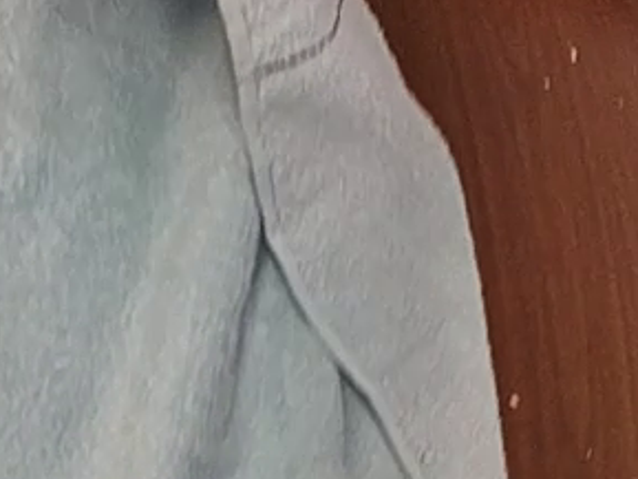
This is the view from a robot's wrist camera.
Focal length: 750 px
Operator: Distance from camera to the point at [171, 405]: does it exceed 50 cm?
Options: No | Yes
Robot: No
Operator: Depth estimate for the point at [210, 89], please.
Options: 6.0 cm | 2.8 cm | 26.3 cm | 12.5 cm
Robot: 26.3 cm
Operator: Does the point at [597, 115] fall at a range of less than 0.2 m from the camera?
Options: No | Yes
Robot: No
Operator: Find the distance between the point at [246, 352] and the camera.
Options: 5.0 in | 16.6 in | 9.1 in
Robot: 9.1 in
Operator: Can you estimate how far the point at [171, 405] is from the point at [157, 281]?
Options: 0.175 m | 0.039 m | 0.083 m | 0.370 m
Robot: 0.039 m
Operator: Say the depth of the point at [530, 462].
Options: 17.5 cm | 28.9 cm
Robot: 28.9 cm
